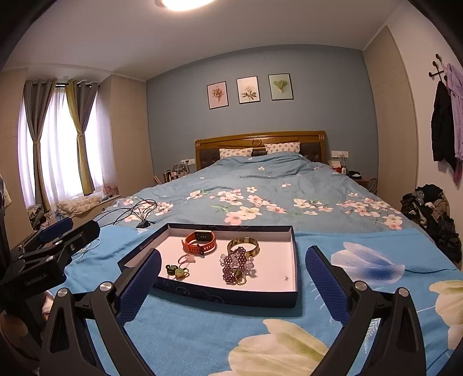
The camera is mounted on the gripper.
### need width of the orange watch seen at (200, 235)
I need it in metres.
0.070

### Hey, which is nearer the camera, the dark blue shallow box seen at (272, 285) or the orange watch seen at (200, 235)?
dark blue shallow box

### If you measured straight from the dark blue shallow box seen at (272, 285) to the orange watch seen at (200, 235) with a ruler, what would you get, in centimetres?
19.9

